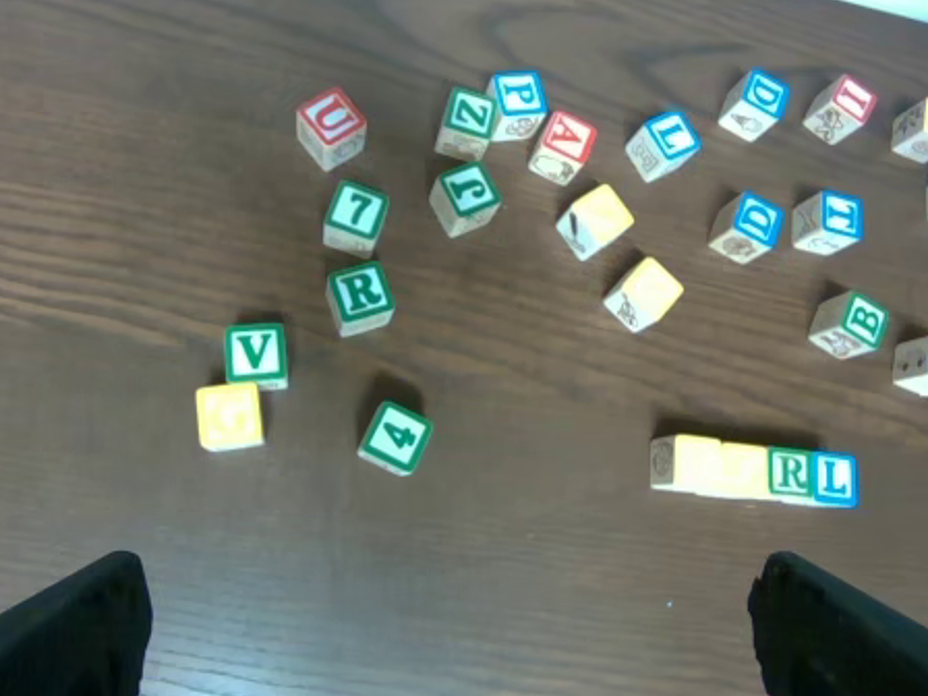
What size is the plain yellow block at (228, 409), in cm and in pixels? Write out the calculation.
Actual span ≈ 3.2 cm
Edge pixels: (225, 386), (233, 448)
Span in pixels = √((233 − 225)² + (448 − 386)²) = 63 px
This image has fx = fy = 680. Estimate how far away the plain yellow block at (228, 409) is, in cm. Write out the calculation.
Distance = focal length × actual span ÷ span in pixels = 680 × 3.2 ÷ 63 = 34.5 cm
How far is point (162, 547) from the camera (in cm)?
34.9
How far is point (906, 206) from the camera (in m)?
0.497
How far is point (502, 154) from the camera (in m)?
0.439
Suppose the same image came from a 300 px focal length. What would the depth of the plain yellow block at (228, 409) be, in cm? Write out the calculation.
Distance = focal length × actual span ÷ span in pixels = 300 × 3.2 ÷ 63 = 15.2 cm
